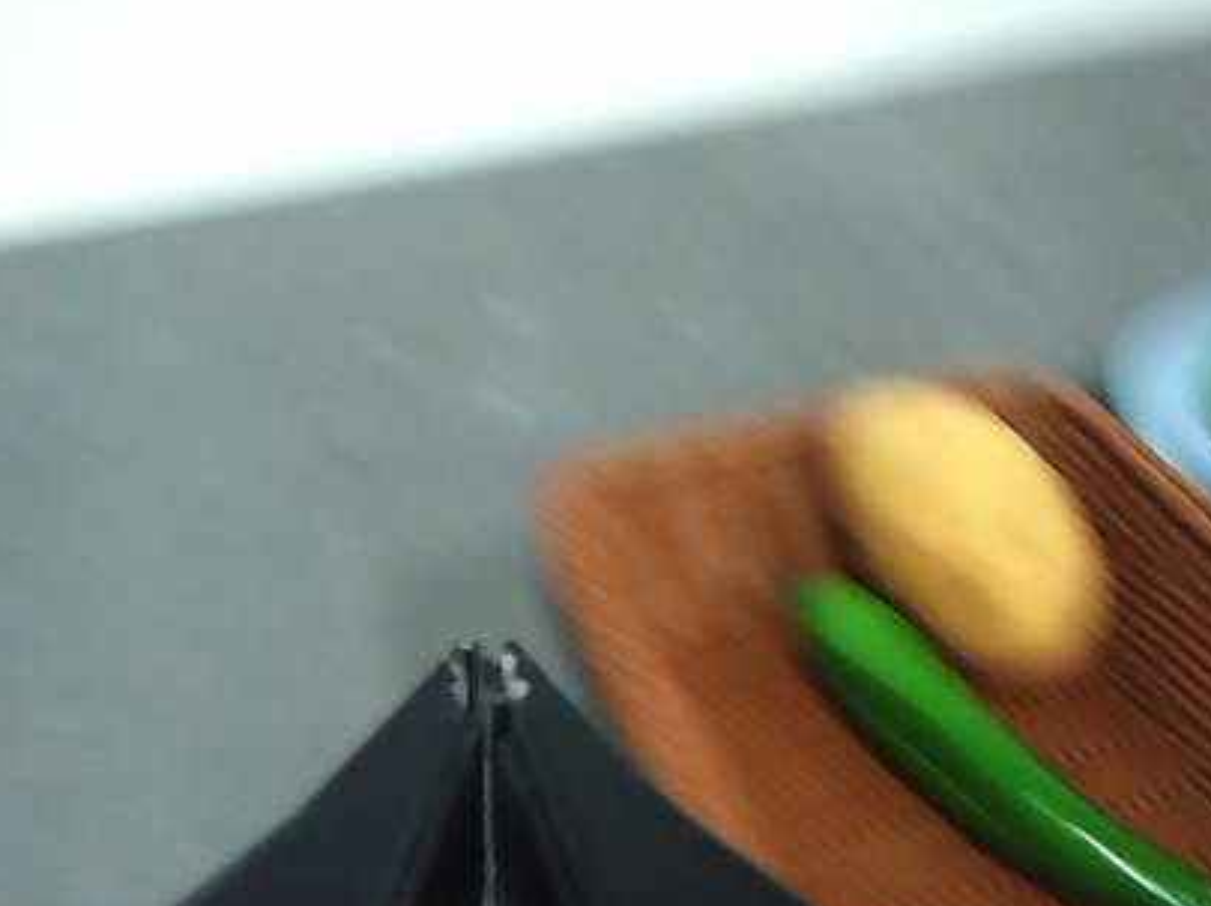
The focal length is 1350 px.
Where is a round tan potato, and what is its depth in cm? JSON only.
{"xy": [973, 530], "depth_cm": 39.9}
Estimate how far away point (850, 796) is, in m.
0.393
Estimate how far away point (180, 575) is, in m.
0.520
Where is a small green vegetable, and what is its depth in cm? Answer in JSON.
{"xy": [877, 665], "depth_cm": 39.4}
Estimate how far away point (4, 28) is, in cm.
72.4
